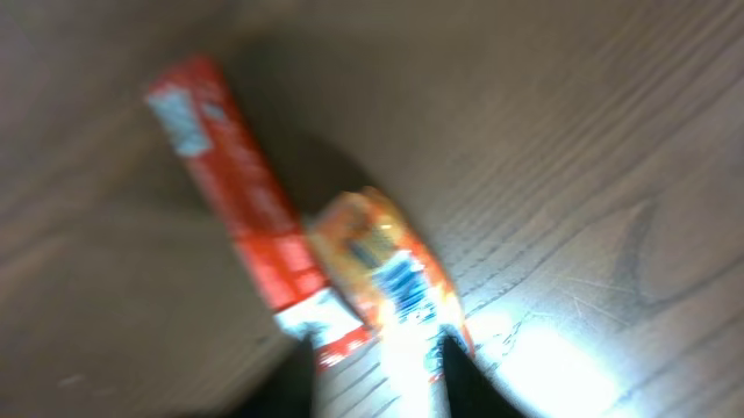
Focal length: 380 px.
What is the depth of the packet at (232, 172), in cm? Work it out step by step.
Real size ≈ 15.5 cm
Endpoints: (173, 69), (340, 359)
Size in pixels = √((340 − 173)² + (359 − 69)²) = 335 px
Depth = focal length × real size / size in pixels = 380 × 15.5 / 335 = 17.6 cm
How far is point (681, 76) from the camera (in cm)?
17.4
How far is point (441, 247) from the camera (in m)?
0.181
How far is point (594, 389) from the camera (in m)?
0.183
